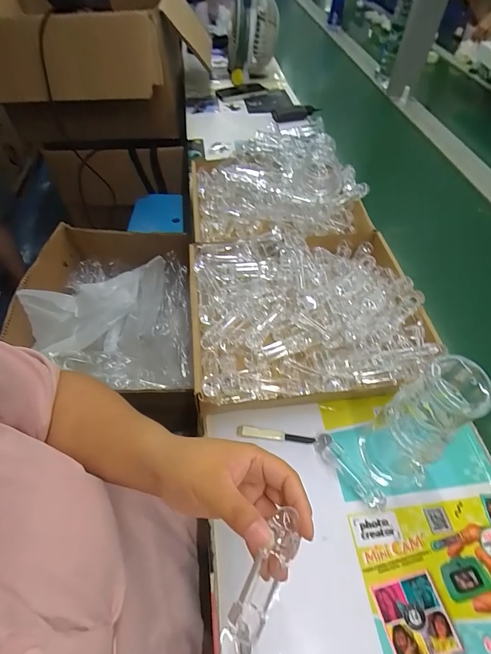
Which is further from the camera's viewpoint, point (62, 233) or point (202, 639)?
point (62, 233)

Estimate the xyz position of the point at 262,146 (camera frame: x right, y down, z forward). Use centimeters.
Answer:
(3.8, -39.7, 77.0)

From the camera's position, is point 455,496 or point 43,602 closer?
point 43,602

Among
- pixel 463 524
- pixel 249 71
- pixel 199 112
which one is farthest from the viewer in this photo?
pixel 249 71

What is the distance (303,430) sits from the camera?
0.43 meters

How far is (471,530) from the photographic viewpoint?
36.6 cm

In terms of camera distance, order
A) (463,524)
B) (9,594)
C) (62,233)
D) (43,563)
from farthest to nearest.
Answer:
(62,233) > (463,524) > (43,563) > (9,594)

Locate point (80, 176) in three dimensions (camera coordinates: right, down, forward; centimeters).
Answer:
(-53.7, -48.9, 113.6)

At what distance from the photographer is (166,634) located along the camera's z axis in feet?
1.14

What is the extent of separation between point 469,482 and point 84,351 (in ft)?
2.17

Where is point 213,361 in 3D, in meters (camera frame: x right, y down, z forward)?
(-0.042, 0.046, 0.470)

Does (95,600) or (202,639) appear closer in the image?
(95,600)

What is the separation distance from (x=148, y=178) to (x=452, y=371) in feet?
3.85

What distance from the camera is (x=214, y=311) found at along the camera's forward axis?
19.72 inches

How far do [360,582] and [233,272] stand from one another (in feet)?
1.29

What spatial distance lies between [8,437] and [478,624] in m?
0.44

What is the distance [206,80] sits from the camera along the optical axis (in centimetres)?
119.0

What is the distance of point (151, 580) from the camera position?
0.37 metres

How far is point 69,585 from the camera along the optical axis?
0.768 ft

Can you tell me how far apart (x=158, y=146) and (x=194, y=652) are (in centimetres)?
121.1

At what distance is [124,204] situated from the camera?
4.323ft

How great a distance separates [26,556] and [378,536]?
0.32m

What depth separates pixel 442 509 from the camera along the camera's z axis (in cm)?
37.8
